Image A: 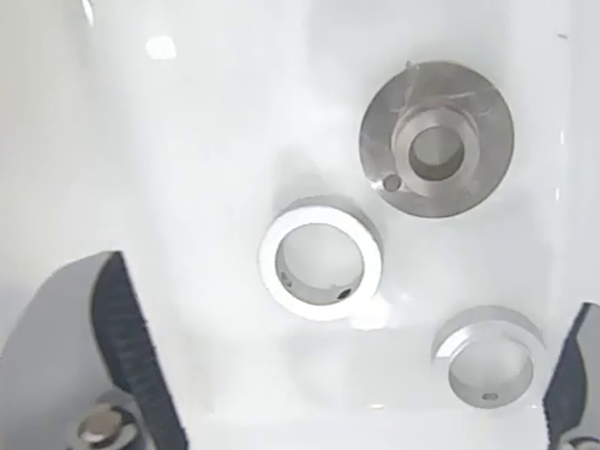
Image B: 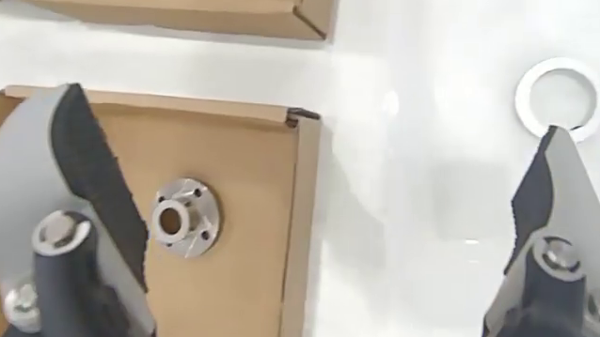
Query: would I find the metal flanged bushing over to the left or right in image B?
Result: left
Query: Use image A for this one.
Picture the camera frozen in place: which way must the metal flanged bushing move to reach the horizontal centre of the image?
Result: left
